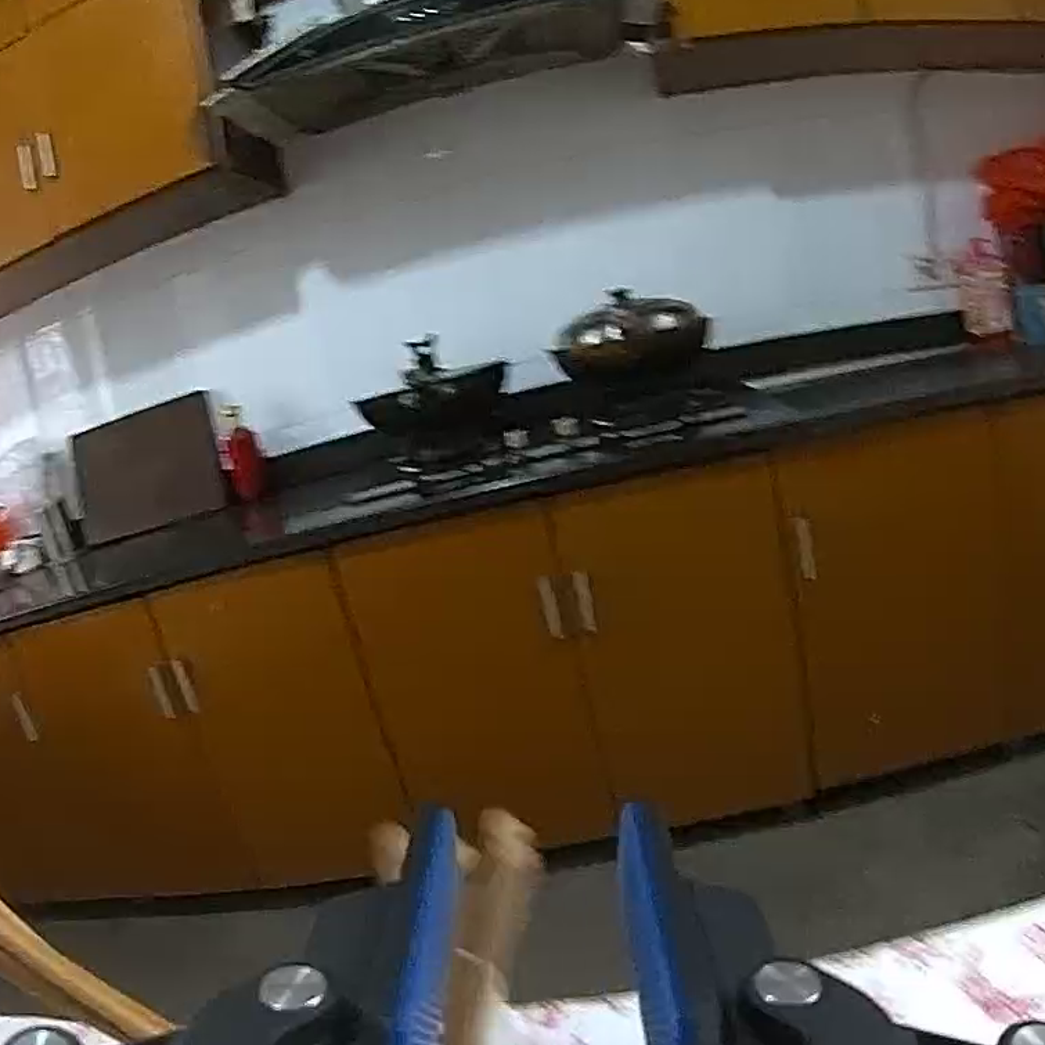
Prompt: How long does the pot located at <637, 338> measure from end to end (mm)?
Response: ~280 mm

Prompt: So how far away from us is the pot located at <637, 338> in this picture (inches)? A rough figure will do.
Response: ~58 in

